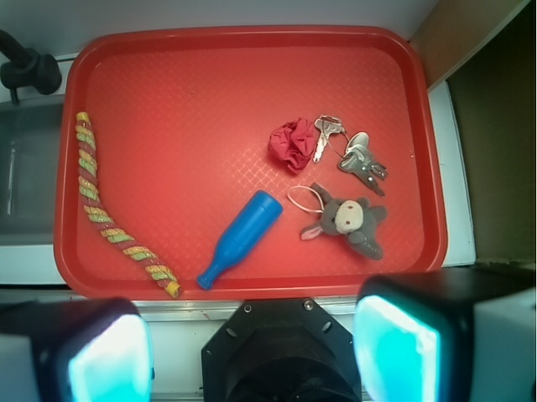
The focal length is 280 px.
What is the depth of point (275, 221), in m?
0.28
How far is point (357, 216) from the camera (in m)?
0.26
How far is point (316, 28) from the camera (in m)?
0.30
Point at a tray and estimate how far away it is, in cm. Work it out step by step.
Location: (252, 59)
Opposite edges: (59, 165), (437, 161)
Size in pixels = sqrt((437 - 59)**2 + (165 - 161)**2) = 378 px
True size ~ 39.8 cm
Distance from the camera = focal length * true size / size in pixels = 280 * 39.8 / 378 = 29.5 cm
